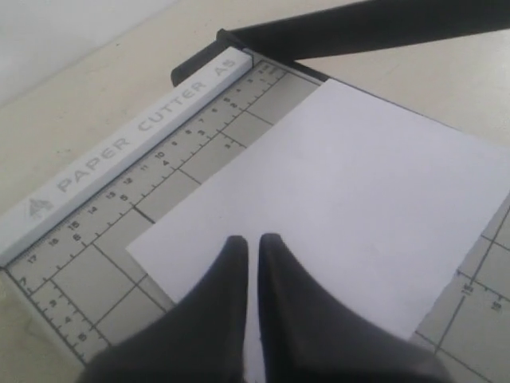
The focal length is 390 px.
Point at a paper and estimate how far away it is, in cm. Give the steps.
Pixel: (379, 195)
Edges: (264, 135), (419, 322)
Size in the image = √((419 − 264)² + (322 − 135)²) = 243 px
Actual size ≈ 10.8 cm
Distance from the camera = focal length × actual size ÷ size in the image = 390 × 10.8 ÷ 243 = 17.3 cm
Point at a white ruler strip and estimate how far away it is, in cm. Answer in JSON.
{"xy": [41, 211], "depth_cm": 17.0}
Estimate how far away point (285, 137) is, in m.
0.197
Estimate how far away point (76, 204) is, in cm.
17.8
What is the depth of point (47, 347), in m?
0.175
